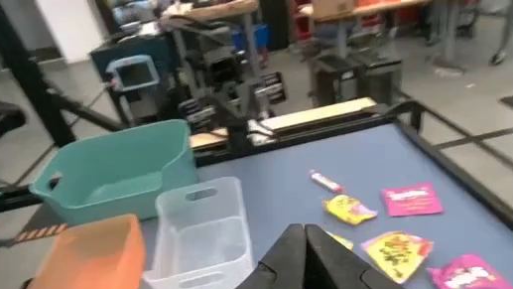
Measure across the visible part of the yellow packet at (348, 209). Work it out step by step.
True span: about 4.2 cm
Edges: (342, 220), (355, 199)
Span in pixels = sqrt((355 - 342)^2 + (220 - 199)^2) = 25 px
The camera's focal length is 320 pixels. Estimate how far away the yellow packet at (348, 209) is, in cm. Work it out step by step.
Distance = focal length * true span / span in pixels = 320 * 4.2 / 25 = 53.8 cm
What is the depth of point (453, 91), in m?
2.82
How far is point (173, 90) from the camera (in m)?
2.59
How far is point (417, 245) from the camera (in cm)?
43.7
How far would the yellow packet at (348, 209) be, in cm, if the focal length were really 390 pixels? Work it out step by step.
Distance = focal length * true span / span in pixels = 390 * 4.2 / 25 = 65.5 cm
